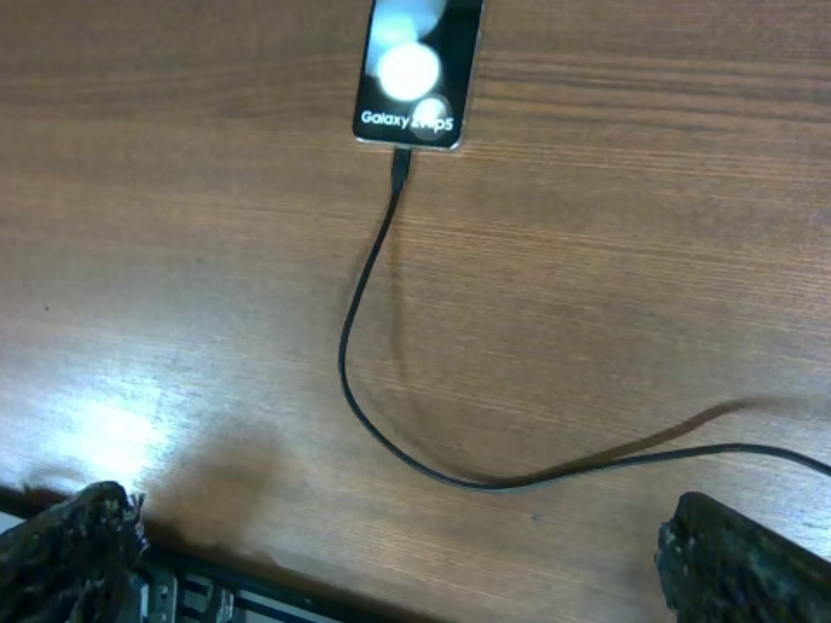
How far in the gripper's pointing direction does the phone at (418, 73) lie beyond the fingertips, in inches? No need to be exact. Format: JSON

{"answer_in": 12}

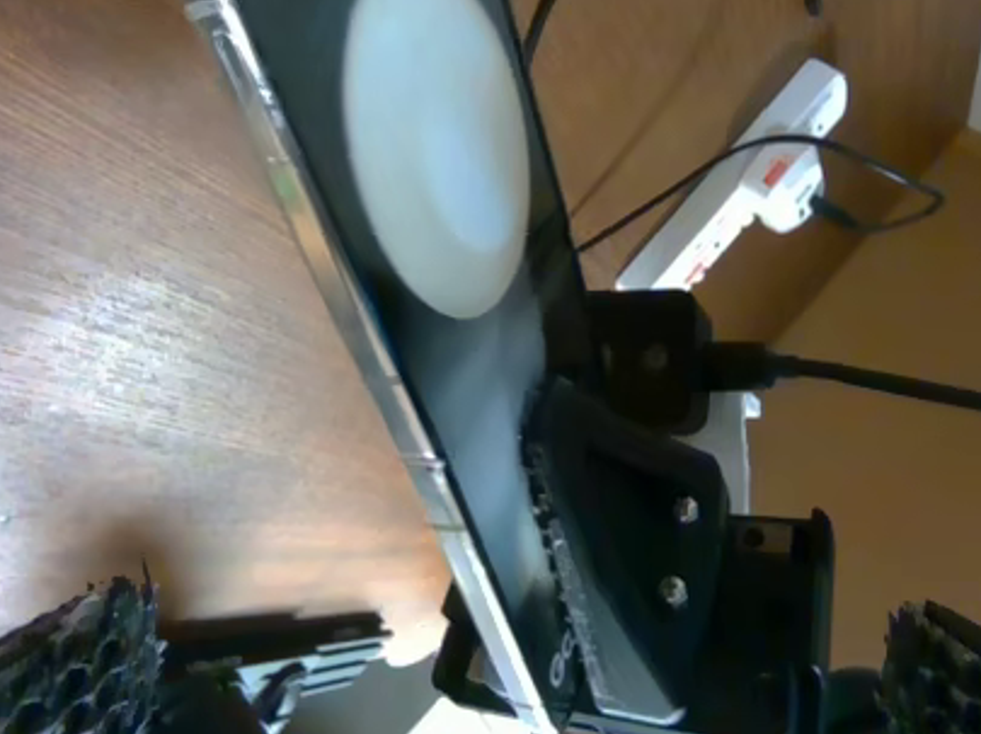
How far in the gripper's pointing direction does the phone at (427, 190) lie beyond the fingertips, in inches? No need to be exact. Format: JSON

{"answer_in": 2}

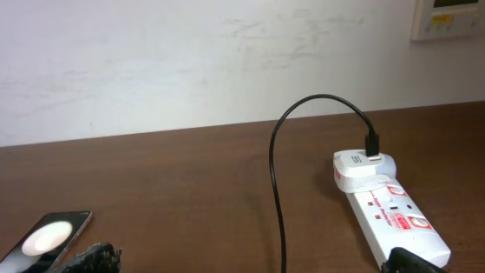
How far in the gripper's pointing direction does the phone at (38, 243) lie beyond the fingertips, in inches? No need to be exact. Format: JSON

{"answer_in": 8}

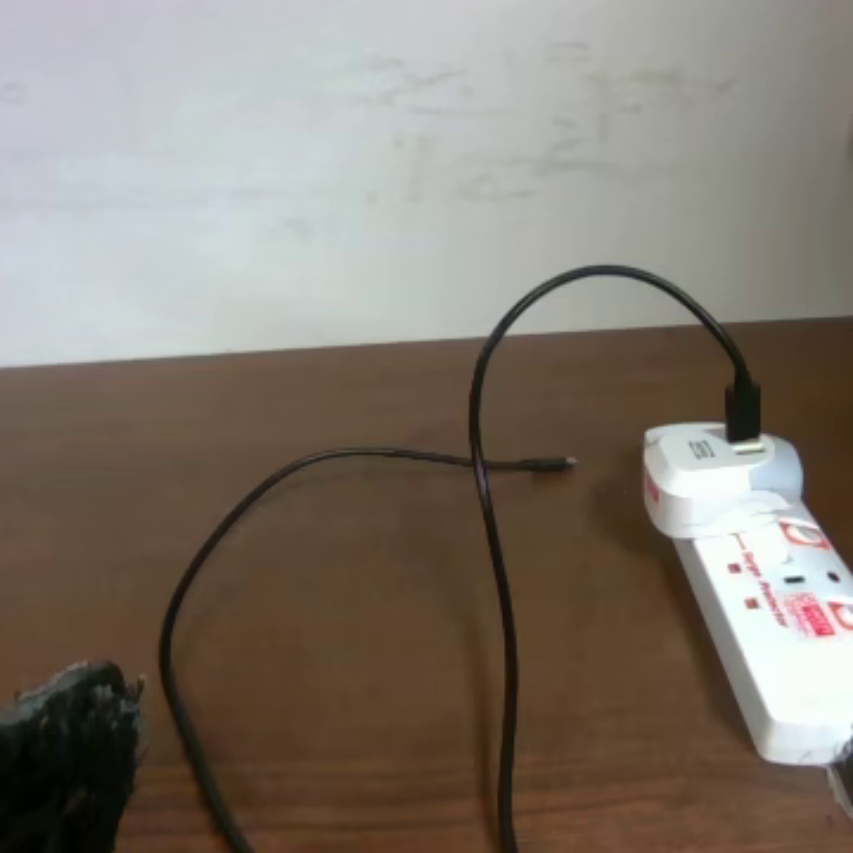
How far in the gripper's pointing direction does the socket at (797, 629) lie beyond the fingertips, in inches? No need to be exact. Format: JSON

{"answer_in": 7}

